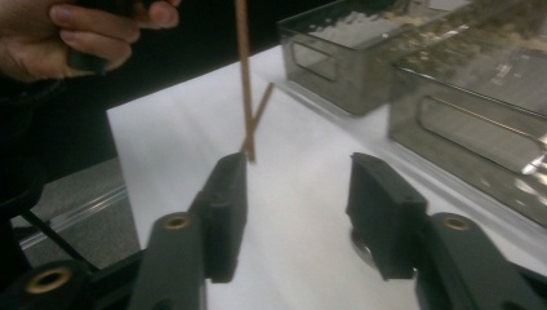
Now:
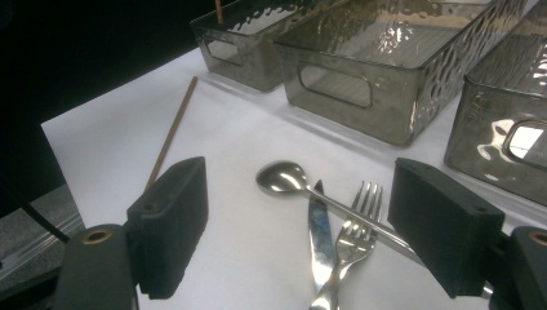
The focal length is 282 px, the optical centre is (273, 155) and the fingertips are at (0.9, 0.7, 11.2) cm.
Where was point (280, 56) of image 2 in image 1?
[392, 81]
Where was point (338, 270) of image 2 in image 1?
out of view
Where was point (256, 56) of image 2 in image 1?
[356, 74]
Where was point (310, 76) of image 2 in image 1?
[434, 116]
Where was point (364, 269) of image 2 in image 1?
out of view
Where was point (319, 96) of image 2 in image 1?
[438, 140]
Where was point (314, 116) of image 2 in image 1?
[421, 161]
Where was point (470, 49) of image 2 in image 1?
out of view
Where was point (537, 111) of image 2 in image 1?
out of view
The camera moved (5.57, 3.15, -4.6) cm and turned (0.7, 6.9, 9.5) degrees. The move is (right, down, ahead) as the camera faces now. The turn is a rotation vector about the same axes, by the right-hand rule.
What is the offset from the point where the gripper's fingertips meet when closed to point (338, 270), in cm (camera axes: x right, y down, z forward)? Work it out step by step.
In image 1: out of view, so can't triangulate
Estimated depth: about 17.4 cm
Right of the camera = (x - centre x) * depth / focal length = (338 - 273) * 17.4 / 282 = 4.0 cm
Down from the camera = (y - centre y) * depth / focal length = (270 - 155) * 17.4 / 282 = 7.1 cm
From the fingertips = (right, down, depth) - fingertips = (4.0, 7.1, 17.4) - (0.9, 0.7, 11.2) = (3.1, 6.4, 6.2) cm
If I closed now, would that point be between the fingertips? no
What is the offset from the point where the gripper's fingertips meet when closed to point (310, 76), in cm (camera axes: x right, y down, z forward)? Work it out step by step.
In image 1: (434, 116)
Lens distortion: small
Without the rotation = (434, 116) rotated by (-0.7, -6.9, -9.5) degrees = (384, 100)
Parallax in x = 384 - 310 = 74 px
Pixels from centre = 384 - 273 = 111 px
Depth = (focal length * move right - pixels from centre * move ahead) / parallax = (282 * 5.57 - 111 * (-4.6)) / 74 = (1570.74 - (-510.6)) / 74 = 2081.34 / 74 = 28.1 cm
Right of the camera = (x - centre x) * depth / focal length = (310 - 273) * 28.1 / 282 = 3.7 cm
Down from the camera = (y - centre y) * depth / focal length = (76 - 155) * 28.1 / 282 = -7.9 cm
From the fingertips = (right, down, depth) - fingertips = (3.7, -7.9, 28.1) - (0.9, 0.7, 11.2) = (2.8, -8.6, 16.9) cm
If I closed now, would that point be between the fingertips? no
